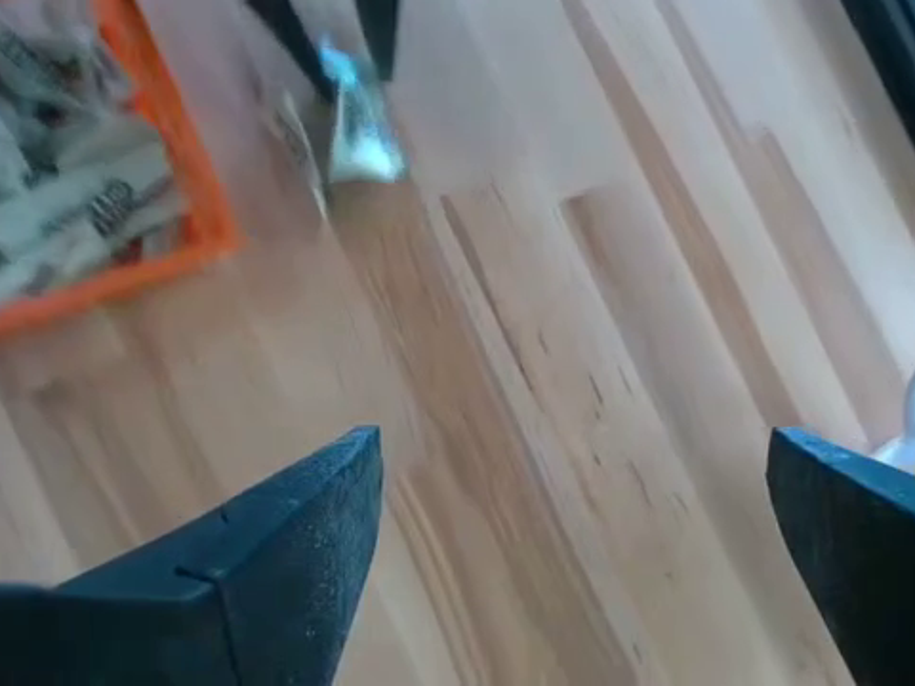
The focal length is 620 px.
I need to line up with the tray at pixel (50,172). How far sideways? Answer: The left-right offset of the tray at pixel (50,172) with respect to the end effector is 18.1 centimetres to the left.
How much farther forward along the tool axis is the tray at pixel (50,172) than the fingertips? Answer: Depth-wise, along the approach, the tray at pixel (50,172) lies in front of the fingers by 13.1 centimetres.
